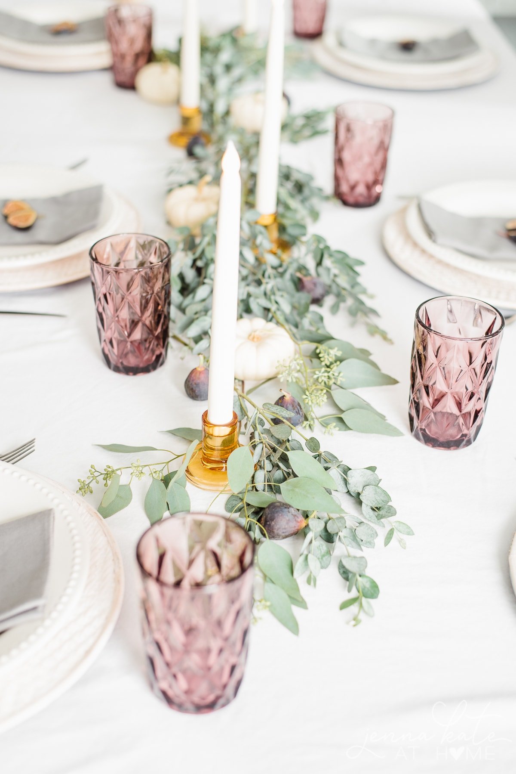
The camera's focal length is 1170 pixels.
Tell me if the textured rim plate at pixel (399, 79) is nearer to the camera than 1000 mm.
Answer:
No
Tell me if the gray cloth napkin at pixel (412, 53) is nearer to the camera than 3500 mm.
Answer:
Yes
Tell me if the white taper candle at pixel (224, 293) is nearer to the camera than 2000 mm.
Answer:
Yes
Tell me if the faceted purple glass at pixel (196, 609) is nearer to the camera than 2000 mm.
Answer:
Yes
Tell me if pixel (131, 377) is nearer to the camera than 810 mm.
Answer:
No
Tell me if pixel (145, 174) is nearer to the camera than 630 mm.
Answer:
No
